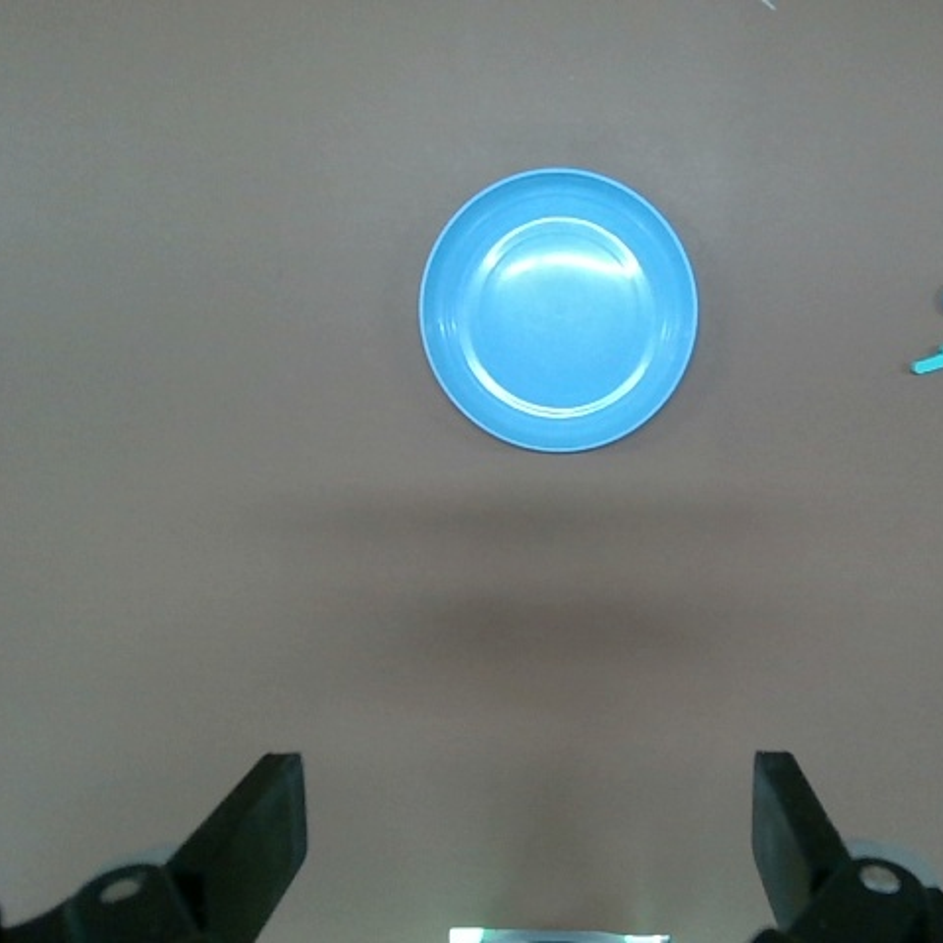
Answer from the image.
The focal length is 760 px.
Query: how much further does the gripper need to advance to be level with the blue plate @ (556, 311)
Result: Roughly 41.2 cm.
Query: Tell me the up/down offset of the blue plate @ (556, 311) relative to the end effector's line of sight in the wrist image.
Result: Jog 15.1 cm up.
